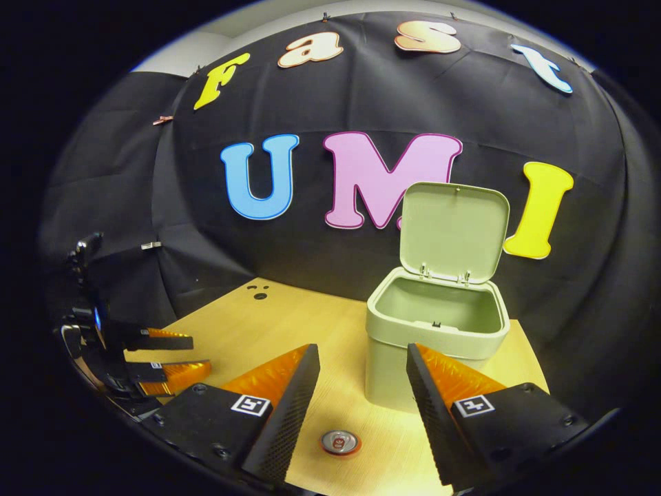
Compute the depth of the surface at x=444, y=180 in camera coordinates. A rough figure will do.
45 centimetres
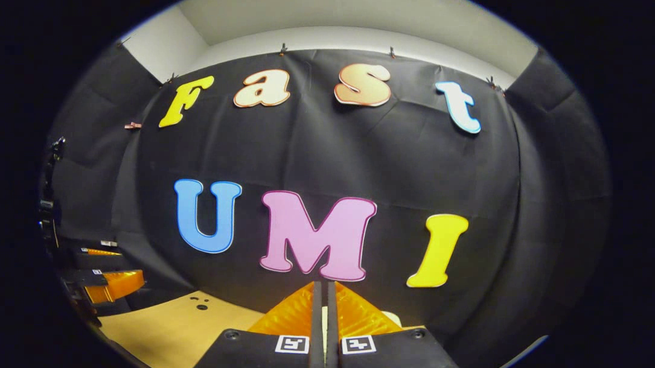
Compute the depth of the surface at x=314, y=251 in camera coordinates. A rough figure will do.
55 centimetres
